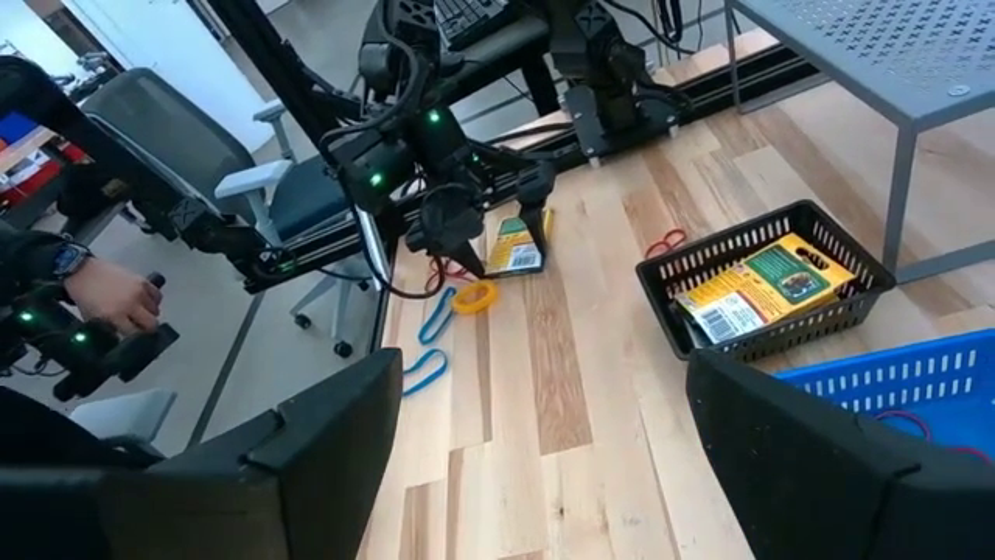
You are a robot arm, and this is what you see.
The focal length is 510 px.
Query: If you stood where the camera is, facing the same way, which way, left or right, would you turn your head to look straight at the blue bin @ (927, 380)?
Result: right
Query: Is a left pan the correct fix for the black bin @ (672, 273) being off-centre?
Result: no
